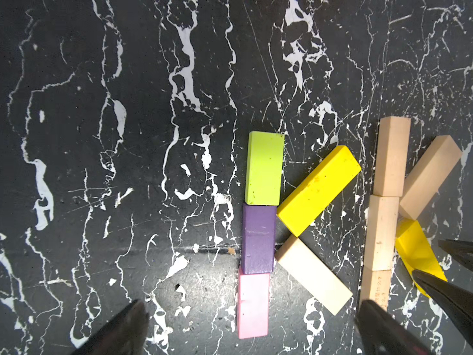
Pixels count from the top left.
<question>narrower than 6 cm, the green block at (265, 154)? (Y/N)</question>
<answer>Y</answer>
<question>narrower than 8 cm, the yellow block at (304, 205)? (Y/N)</question>
<answer>Y</answer>
<question>narrower than 5 cm, the tan block at (424, 179)? (Y/N)</question>
<answer>Y</answer>
<question>How much does the tan block at (424, 179) measure along its longest side in cm?</question>
<answer>9.1 cm</answer>
<question>If you stretched a string from the yellow block at (304, 205) straight to the green block at (265, 154), how long would it be in cm?</question>
<answer>5.8 cm</answer>
<question>How long is it, the yellow block at (304, 205) in cm?</question>
<answer>9.0 cm</answer>
